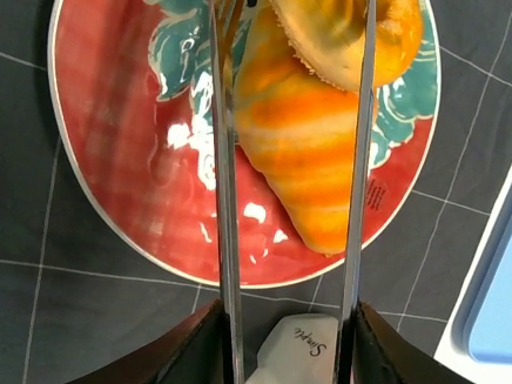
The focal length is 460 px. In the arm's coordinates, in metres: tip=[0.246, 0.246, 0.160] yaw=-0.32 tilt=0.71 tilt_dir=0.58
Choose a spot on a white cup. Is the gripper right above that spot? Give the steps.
White cup: at (302, 370)
Spot straight below the gripper: (189, 218)
Offset right in the picture ≈ 0.049 m
Offset up in the picture ≈ -0.086 m
Picture right, in the arm's axes = (cos(yaw), sin(yaw)) = (cos(-0.32), sin(-0.32)) = (0.949, -0.315)
Picture up, in the arm's axes = (-sin(yaw), cos(yaw)) = (0.315, 0.949)
Move = offset right * picture right + offset up * picture up = 0.049 * (0.949, -0.315) + (-0.086) * (0.315, 0.949) = (0.019, -0.097) m
Target = tip + move = (0.246, 0.246) + (0.019, -0.097) = (0.265, 0.149) m
Distance to move = sqrt(0.019^2 + (-0.097)^2) = 0.099 m
Lined up (within 0.02 m)? 0.099 >= 0.02, so no
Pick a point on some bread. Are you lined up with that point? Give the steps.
Bread: at (302, 147)
Spot straight below the gripper: (189, 218)
Offset right in the picture ≈ 0.052 m
Offset up in the picture ≈ 0.039 m
Picture right, in the arm's axes = (cos(yaw), sin(yaw)) = (cos(-0.32), sin(-0.32)) = (0.949, -0.315)
Picture up, in the arm's axes = (-sin(yaw), cos(yaw)) = (0.315, 0.949)
Move = offset right * picture right + offset up * picture up = 0.052 * (0.949, -0.315) + 0.039 * (0.315, 0.949) = (0.062, 0.021) m
Target = tip + move = (0.246, 0.246) + (0.062, 0.021) = (0.308, 0.267) m
Distance to move = sqrt(0.062^2 + 0.021^2) = 0.065 m
Lined up (within 0.02 m)? 0.065 >= 0.02, so no
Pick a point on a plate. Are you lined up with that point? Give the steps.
Plate: at (120, 123)
Spot straight below the gripper: (189, 218)
Offset right in the picture ≈ -0.030 m
Offset up in the picture ≈ 0.051 m
Picture right, in the arm's axes = (cos(yaw), sin(yaw)) = (cos(-0.32), sin(-0.32)) = (0.949, -0.315)
Picture up, in the arm's axes = (-sin(yaw), cos(yaw)) = (0.315, 0.949)
Move = offset right * picture right + offset up * picture up = -0.030 * (0.949, -0.315) + 0.051 * (0.315, 0.949) = (-0.012, 0.058) m
Target = tip + move = (0.246, 0.246) + (-0.012, 0.058) = (0.234, 0.304) m
Distance to move = sqrt((-0.012)^2 + 0.058^2) = 0.059 m
Lined up (within 0.02 m)? 0.059 >= 0.02, so no
